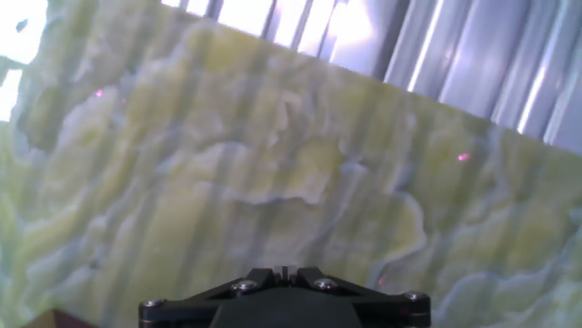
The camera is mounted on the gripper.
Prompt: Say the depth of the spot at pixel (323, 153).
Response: The spot at pixel (323, 153) sits 283 mm from the camera.

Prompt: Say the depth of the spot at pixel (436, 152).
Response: The spot at pixel (436, 152) sits 282 mm from the camera.

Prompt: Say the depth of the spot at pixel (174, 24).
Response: The spot at pixel (174, 24) sits 279 mm from the camera.

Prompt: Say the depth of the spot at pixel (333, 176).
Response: The spot at pixel (333, 176) sits 283 mm from the camera.

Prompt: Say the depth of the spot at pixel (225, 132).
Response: The spot at pixel (225, 132) sits 282 mm from the camera.

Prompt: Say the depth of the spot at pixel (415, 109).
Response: The spot at pixel (415, 109) sits 281 mm from the camera.

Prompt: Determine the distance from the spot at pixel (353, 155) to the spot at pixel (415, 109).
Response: The direct distance between the spot at pixel (353, 155) and the spot at pixel (415, 109) works out to 52 mm.

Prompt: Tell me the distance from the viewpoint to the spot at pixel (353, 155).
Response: The depth of the spot at pixel (353, 155) is 283 mm.

